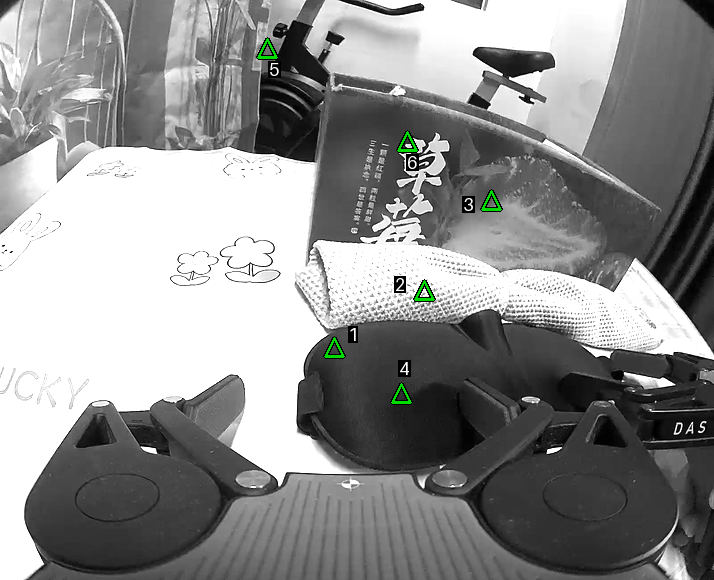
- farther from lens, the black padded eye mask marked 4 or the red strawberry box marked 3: red strawberry box
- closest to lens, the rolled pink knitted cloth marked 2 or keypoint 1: keypoint 1
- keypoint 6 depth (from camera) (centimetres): 17.6
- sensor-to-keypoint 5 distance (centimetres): 83.1
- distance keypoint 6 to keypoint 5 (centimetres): 103.1
